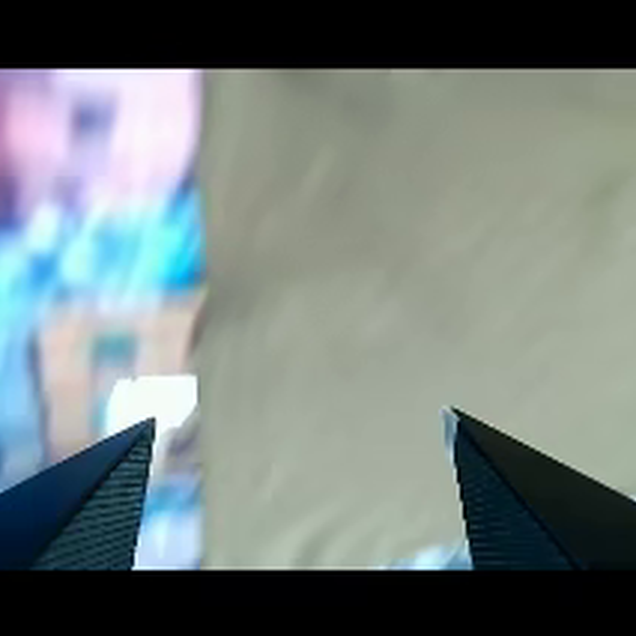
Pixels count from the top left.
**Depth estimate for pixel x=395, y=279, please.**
about 0.253 meters

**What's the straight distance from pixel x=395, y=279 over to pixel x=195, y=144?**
about 0.089 meters

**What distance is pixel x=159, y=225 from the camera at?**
about 0.208 meters

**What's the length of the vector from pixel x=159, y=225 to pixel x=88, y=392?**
about 0.065 meters

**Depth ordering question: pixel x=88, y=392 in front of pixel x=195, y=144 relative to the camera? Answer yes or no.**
no

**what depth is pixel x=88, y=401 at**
about 0.236 meters

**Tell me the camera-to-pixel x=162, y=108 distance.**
about 0.188 meters

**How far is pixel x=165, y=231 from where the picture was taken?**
about 0.209 meters

